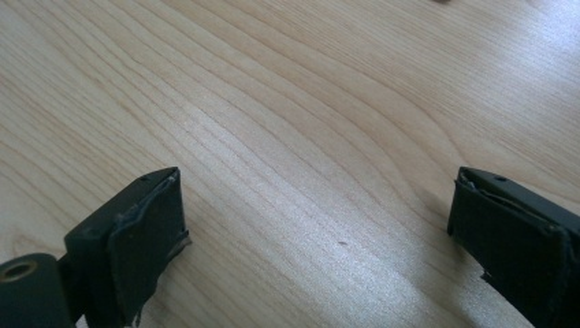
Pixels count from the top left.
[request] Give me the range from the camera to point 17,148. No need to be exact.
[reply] The depth is 12cm.
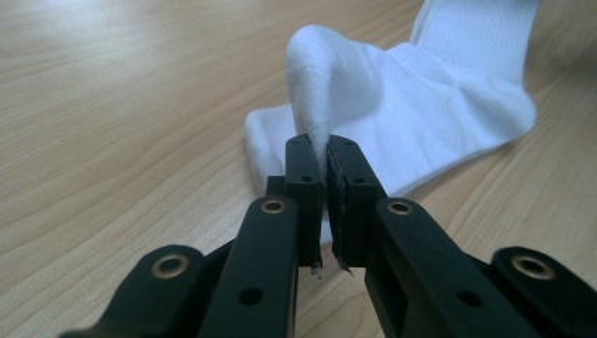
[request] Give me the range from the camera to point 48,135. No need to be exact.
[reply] The depth is 16cm.
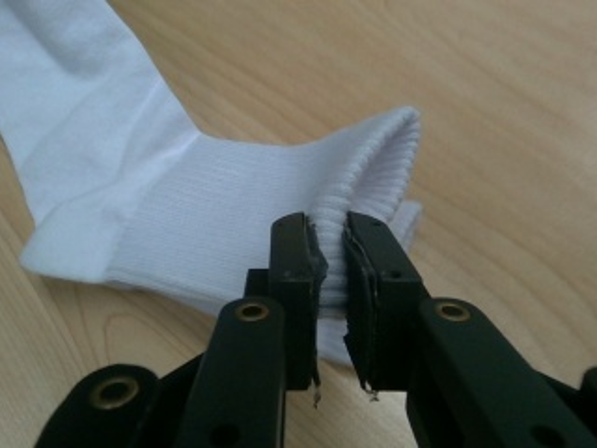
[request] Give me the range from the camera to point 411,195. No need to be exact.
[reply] The depth is 18cm.
